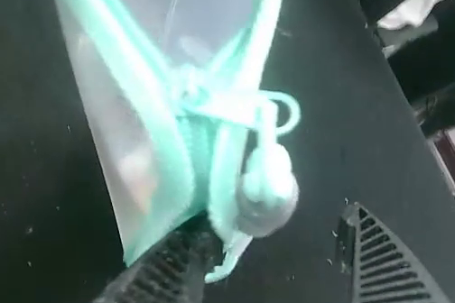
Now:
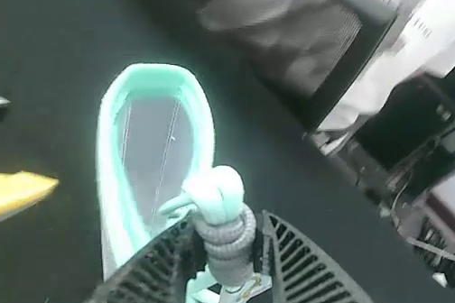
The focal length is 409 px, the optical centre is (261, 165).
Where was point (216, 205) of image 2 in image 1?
moved
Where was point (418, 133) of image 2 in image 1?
[453, 69]
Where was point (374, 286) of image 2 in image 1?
[402, 203]
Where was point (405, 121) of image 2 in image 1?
[444, 53]
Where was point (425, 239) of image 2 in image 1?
hidden
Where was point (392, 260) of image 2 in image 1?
[425, 182]
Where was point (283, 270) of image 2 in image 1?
on the gripper
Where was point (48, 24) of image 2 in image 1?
out of view
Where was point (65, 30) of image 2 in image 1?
out of view
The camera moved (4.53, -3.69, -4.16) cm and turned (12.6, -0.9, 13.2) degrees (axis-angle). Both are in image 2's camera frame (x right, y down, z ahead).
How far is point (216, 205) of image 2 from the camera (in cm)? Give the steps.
Match in image 1: it moved, so can't triangulate
Estimated depth ~ 11.5 cm
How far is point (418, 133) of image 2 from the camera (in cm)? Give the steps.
Match in image 1: (453, 69)
Lens distortion: small
Without the rotation = (453, 69) rotated by (-12.6, 0.9, -13.2) degrees = (437, 119)
Disparity in x = 437 - 418 = 19 px
Pixels from centre = 437 - 261 = 176 px
Depth = (focal length * move right - pixels from centre * move ahead) / disparity = (409 * 4.53 - 176 * (-4.16)) / 19 = (1852.77 - (-732.16)) / 19 = 2584.93 / 19 = 136.0 cm
